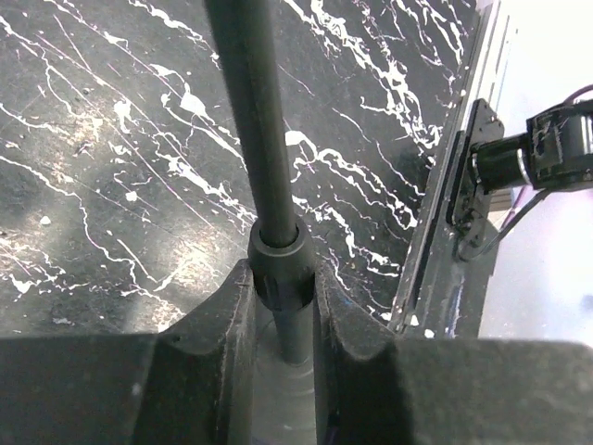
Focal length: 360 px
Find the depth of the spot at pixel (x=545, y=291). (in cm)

56 cm

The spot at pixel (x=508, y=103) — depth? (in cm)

55 cm

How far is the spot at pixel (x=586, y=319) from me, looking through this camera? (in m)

0.65 m

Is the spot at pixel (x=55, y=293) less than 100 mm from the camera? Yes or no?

no

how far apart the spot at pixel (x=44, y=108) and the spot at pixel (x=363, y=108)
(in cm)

27 cm

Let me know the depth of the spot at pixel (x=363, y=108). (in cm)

36 cm

